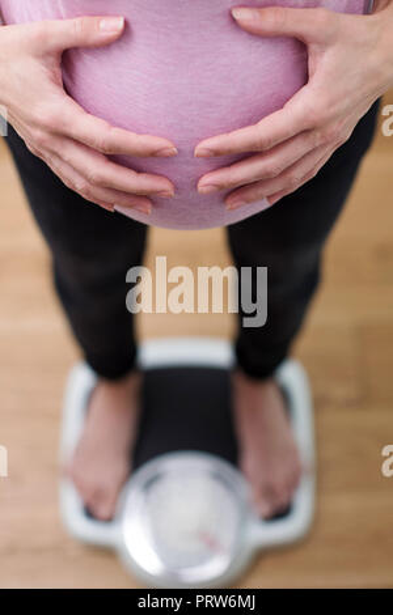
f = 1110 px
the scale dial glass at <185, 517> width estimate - 0.15 m
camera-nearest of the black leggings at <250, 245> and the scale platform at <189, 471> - the black leggings
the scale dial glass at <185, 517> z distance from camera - 1.25 m
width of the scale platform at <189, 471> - 0.29 m
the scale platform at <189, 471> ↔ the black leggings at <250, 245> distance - 0.35 m
